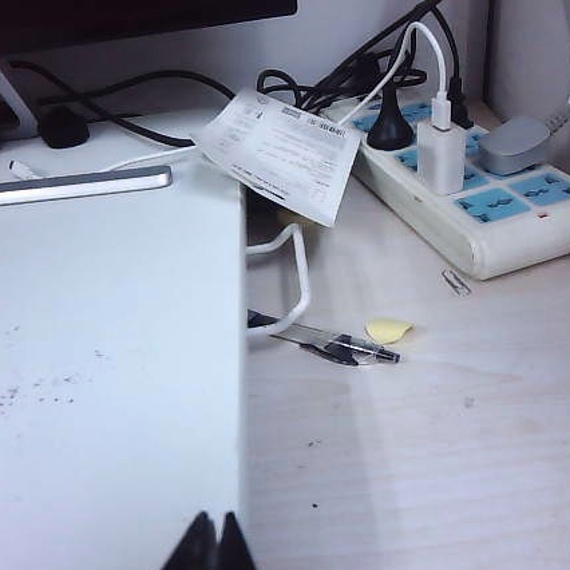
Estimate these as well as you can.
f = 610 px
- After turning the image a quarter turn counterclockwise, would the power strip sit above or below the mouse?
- above
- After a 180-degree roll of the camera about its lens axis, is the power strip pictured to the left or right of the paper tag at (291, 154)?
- left
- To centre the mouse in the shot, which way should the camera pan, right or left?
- left
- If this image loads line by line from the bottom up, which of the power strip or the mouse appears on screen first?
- the power strip
